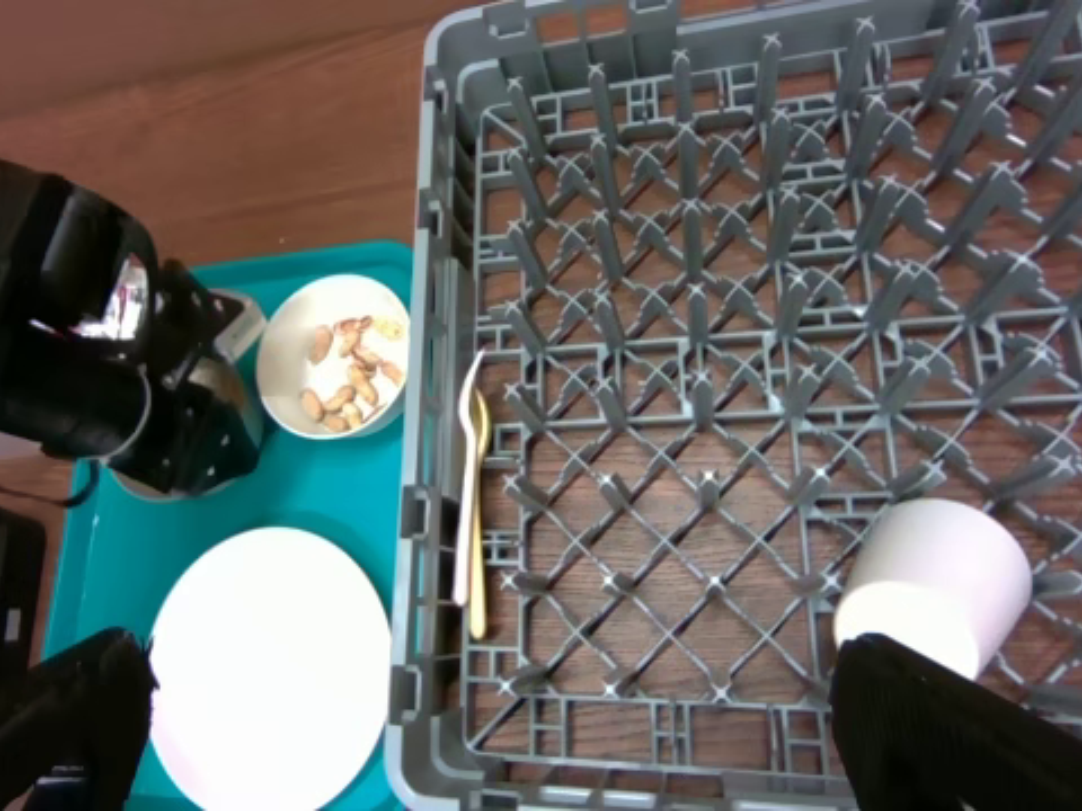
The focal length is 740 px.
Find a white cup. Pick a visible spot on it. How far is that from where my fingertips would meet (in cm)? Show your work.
Where the fingertips would meet: at (488, 670), depth: about 9.5 cm
White cup: at (938, 584), depth: about 30.9 cm
Forward = object depth - fingertip depth = 30.9 - 9.5 = 21.4 cm
Right of the fingertips: about 19.1 cm
Down from the fingertips: about 4.3 cm
Straight-line distance = sqrt(forward^2 + right^2 + down^2) = sqrt(21.4^2 + 19.1^2 + 4.3^2) = 29.0 cm
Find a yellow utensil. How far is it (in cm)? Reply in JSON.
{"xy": [479, 402], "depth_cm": 47.0}
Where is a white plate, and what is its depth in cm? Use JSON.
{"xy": [273, 629], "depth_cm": 50.4}
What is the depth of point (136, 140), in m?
0.698
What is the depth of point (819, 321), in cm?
45.9
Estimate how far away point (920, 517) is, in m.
0.354
